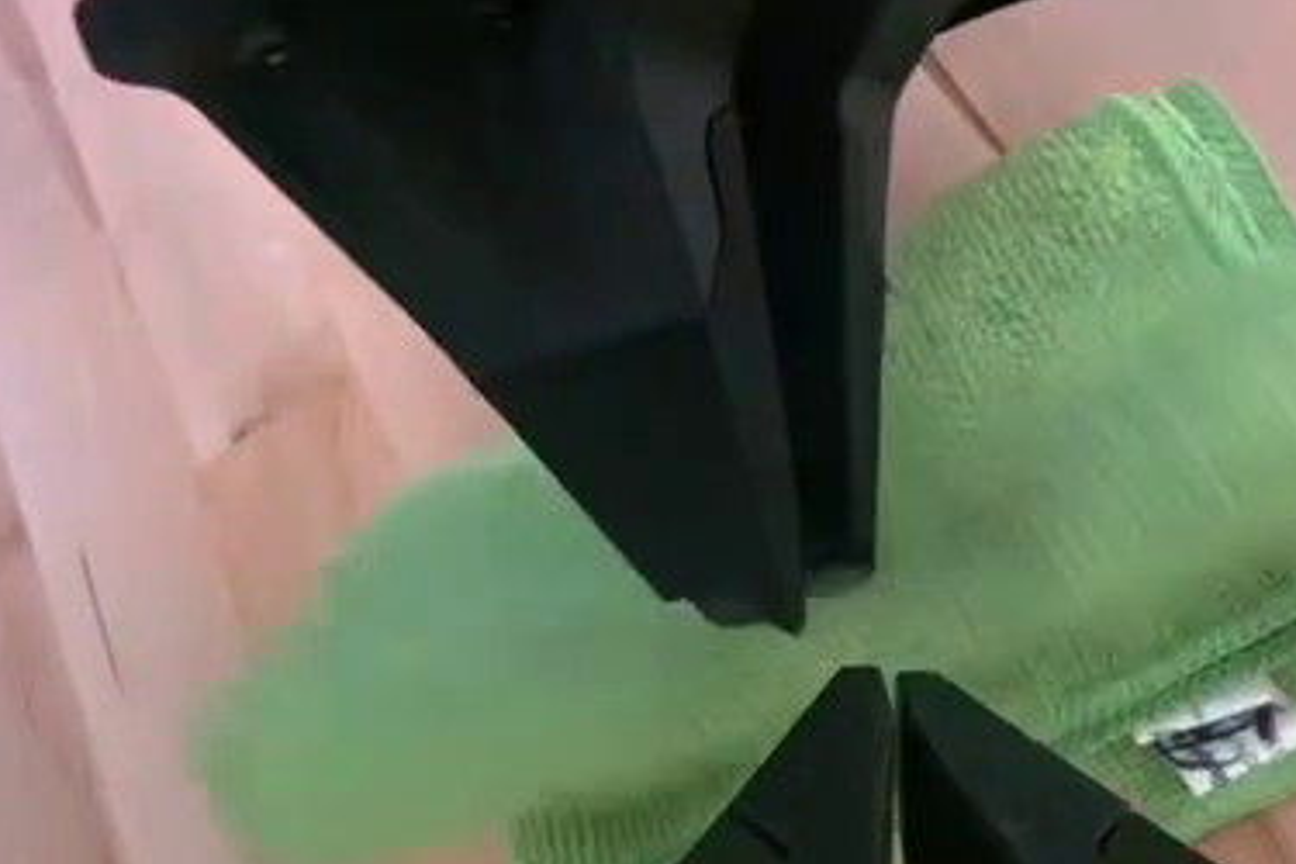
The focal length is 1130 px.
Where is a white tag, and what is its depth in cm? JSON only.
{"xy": [1249, 724], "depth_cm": 16.3}
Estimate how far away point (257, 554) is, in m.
0.235
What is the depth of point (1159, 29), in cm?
20.5
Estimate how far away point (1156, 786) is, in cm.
16.5
